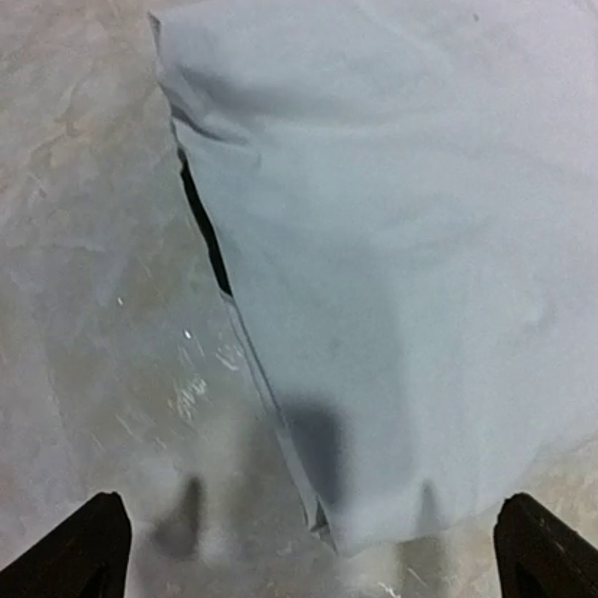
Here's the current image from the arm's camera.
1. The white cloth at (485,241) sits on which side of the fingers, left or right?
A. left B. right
B.
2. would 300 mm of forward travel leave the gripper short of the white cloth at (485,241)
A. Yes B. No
B.
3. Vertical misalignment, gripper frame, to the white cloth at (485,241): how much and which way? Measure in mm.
up: 16 mm
